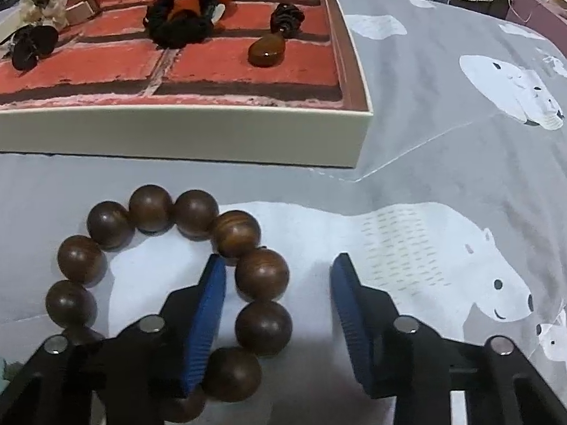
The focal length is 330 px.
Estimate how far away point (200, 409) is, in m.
0.085
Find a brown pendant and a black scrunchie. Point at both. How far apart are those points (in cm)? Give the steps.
Brown pendant: at (268, 51), depth ≈ 21.1 cm
Black scrunchie: at (188, 27), depth ≈ 22.7 cm
Gap across the image ≈ 6.8 cm
Depth gap = 22.7 - 21.1 = 1.6 cm
Straight-line distance = sqrt(gap across the image^2 + depth gap^2) = sqrt(6.8^2 + 1.6^2) = 7.0 cm
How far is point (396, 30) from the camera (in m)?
0.263
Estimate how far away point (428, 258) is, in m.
0.128
